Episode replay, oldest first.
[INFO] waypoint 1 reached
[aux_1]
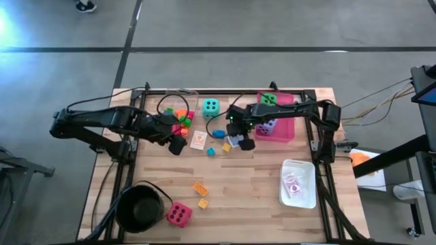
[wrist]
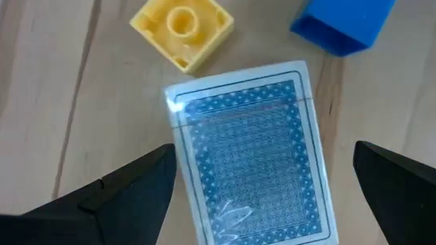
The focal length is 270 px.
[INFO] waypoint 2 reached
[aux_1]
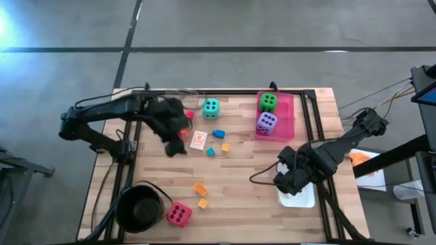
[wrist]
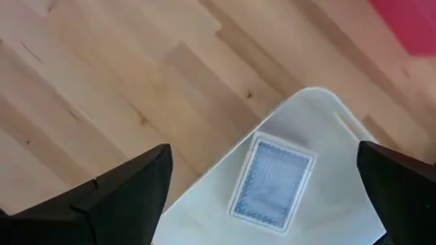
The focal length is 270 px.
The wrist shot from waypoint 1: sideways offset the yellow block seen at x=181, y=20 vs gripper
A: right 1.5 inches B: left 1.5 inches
B
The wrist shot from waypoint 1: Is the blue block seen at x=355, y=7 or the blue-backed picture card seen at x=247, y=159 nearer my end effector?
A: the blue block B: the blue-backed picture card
B
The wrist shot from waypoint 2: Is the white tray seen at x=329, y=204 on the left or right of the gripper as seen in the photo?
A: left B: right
B
